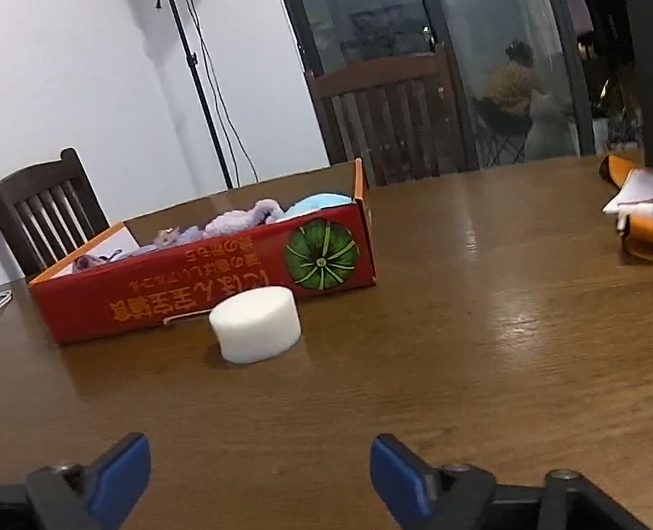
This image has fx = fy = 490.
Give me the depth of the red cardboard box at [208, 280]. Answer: 1.3ft
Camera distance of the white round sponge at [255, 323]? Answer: 1.0ft
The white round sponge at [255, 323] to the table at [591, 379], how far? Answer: 0.7ft
